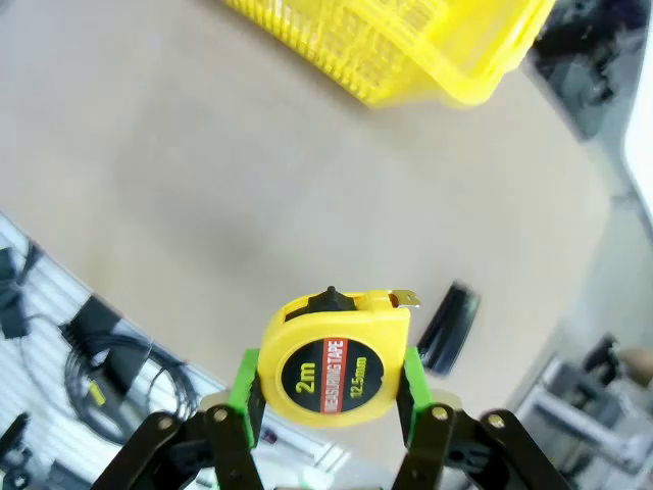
The 3D distance between the point at (x=541, y=385) and the tape measure at pixel (x=334, y=369) comes to 84in.
Of the tape measure at pixel (x=334, y=369) and the point at (x=463, y=79), the more remote from the camera is the point at (x=463, y=79).
Judging by eye, the point at (x=440, y=163) is 17in from the camera.
The point at (x=87, y=139) appears at a camera distance of 13in.
The camera depth at the point at (x=541, y=385) is 69in.
The direct distance between the point at (x=556, y=85) and the point at (x=440, y=163) works out to 44in.
The point at (x=366, y=319) lies at roughly 5in from the camera.
Seen from the camera, the point at (x=556, y=85) lies at a depth of 43in.
